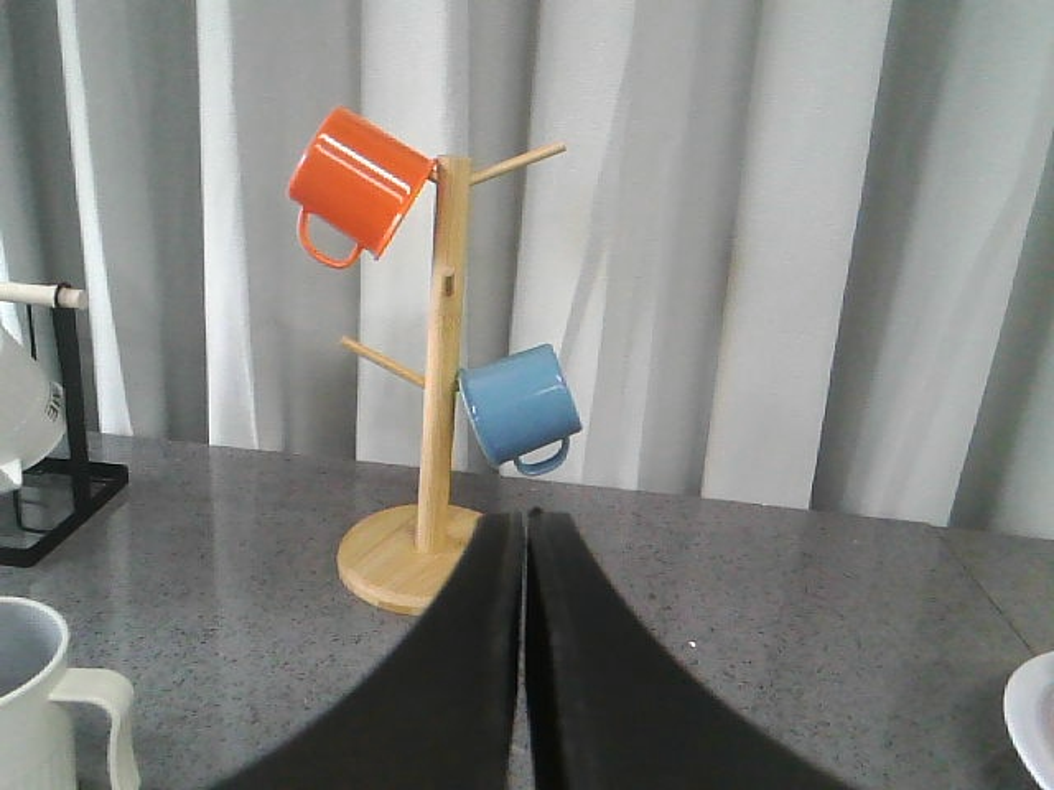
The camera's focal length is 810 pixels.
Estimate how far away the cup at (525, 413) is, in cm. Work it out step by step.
Actual span ~ 6.7 cm
Edge pixels: (474, 430), (571, 398)
Apparent span = sqrt((571 - 474)**2 + (430 - 398)**2) = 102 px
Depth = focal length * actual span / apparent span = 810 * 6.7 / 102 = 53.2 cm
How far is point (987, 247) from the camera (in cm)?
62.3
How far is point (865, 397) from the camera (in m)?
0.698
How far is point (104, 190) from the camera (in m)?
0.661
